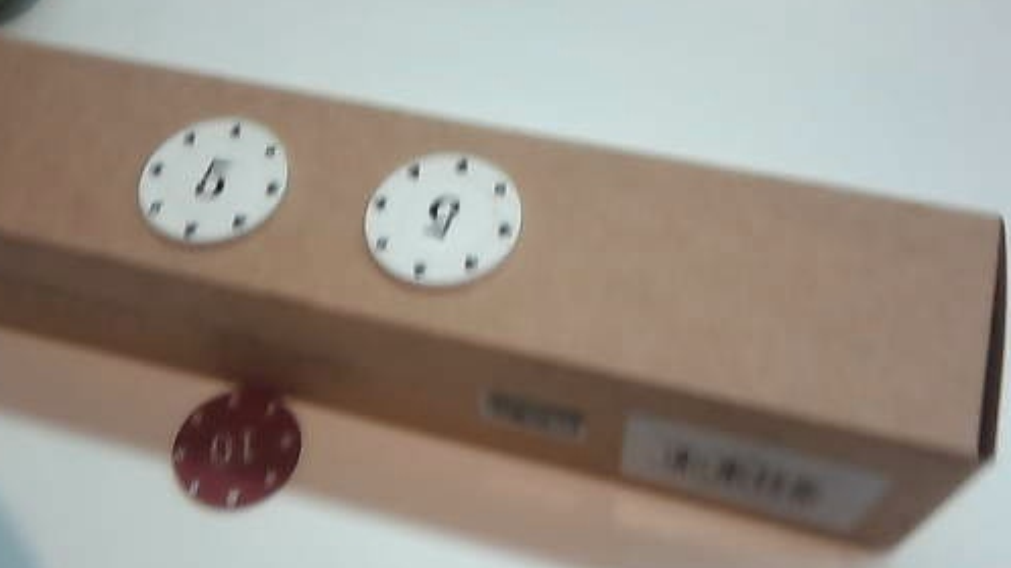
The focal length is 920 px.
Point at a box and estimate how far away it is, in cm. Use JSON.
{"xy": [765, 347], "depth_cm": 20.3}
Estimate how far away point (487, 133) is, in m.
0.237
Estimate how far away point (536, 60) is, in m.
0.333
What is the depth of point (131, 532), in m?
0.272
